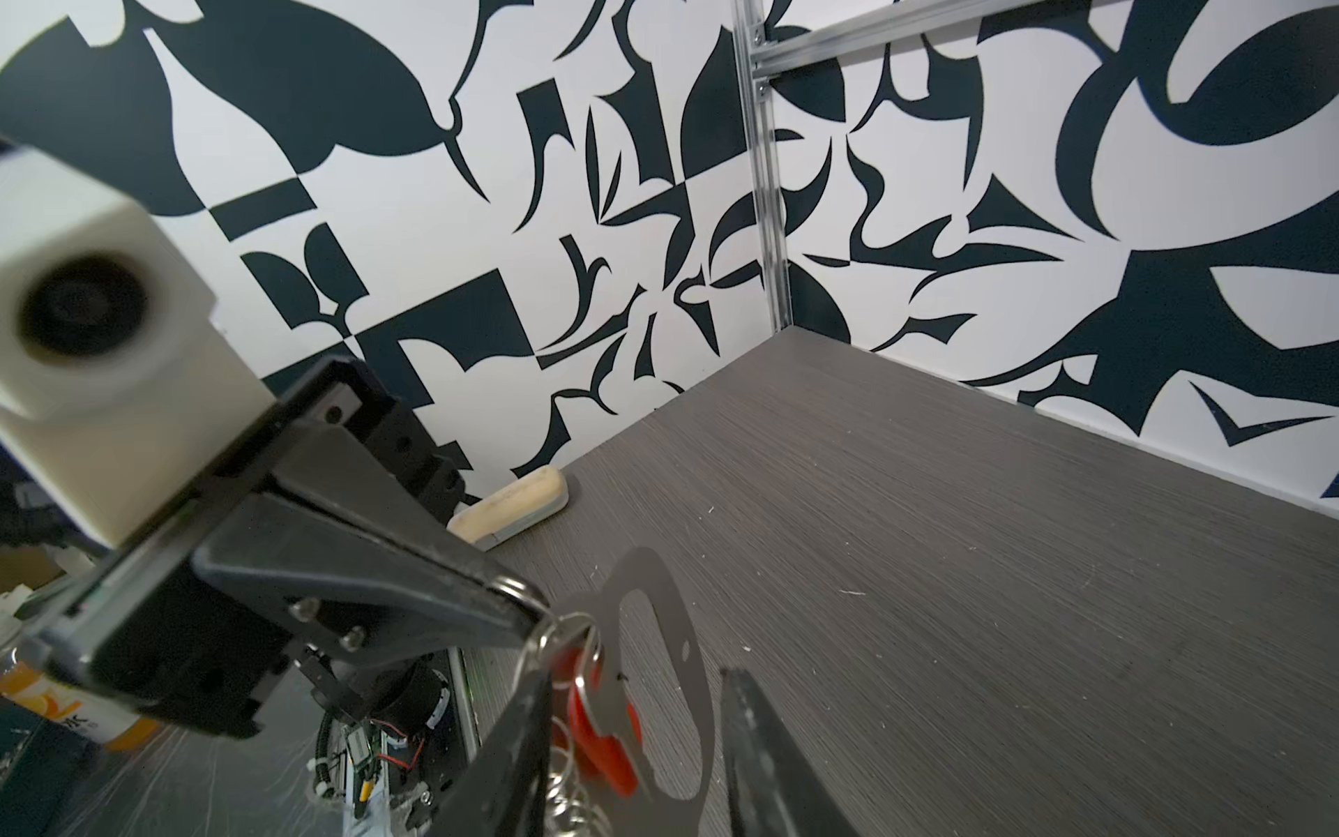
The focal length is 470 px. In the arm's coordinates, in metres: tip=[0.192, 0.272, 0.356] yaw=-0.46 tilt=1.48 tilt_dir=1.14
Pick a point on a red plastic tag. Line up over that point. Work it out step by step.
Red plastic tag: pixel (604, 758)
Going straight down, the gripper lands: below the picture
Gap right in the picture ≈ -0.014 m
Gap up in the picture ≈ -0.001 m
Picture right, in the arm's axes = (cos(yaw), sin(yaw)) = (cos(-0.46), sin(-0.46)) = (0.896, -0.444)
Picture up, in the arm's axes = (-sin(yaw), cos(yaw)) = (0.444, 0.896)
Move = gap right × picture right + gap up × picture up = -0.014 × (0.896, -0.444) + (-0.001) × (0.444, 0.896) = (-0.013, 0.005) m
Goal = tip + move = (0.192, 0.272) + (-0.013, 0.005) = (0.179, 0.277) m
Length of the move = √((-0.013)² + 0.005²) = 0.014 m
Lined up before the move (within 0.02 m)? 0.014 < 0.02, so yes
